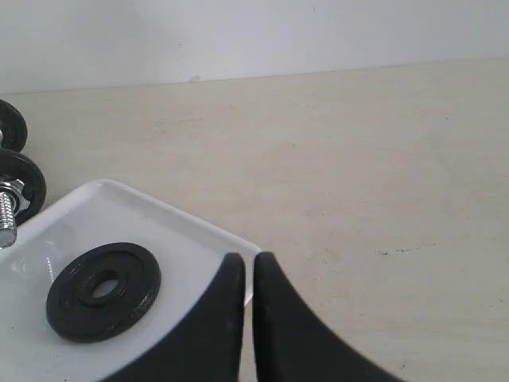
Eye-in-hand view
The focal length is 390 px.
(1) If the photo were flipped upside down, which of the black disc near <82, 316> or the dark disc near <17, 166> would end up nearer the top edge?
(A) the black disc
(B) the dark disc
Solution: A
(2) Which side edge of the image, left or right, would the black disc near <82, 316> reach first if pushed sideways along the shortest route out?
(A) left
(B) right
Solution: A
